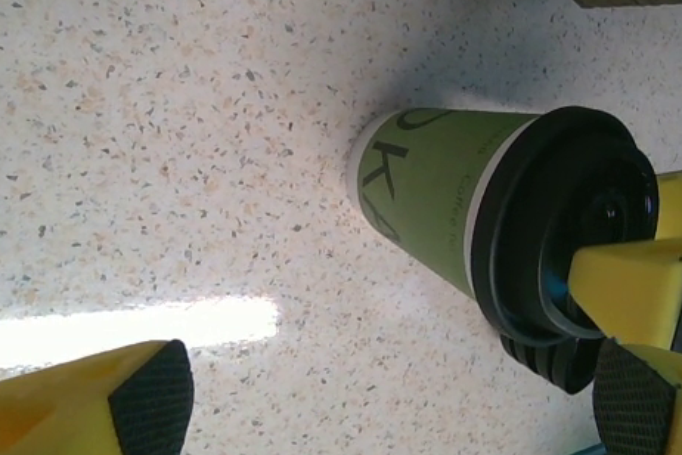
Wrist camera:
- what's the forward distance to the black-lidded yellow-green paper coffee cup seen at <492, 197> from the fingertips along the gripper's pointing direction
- ~9.5 centimetres
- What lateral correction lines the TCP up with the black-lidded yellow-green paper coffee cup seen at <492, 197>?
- right 3.2 centimetres
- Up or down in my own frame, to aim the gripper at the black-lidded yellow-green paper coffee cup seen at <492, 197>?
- down
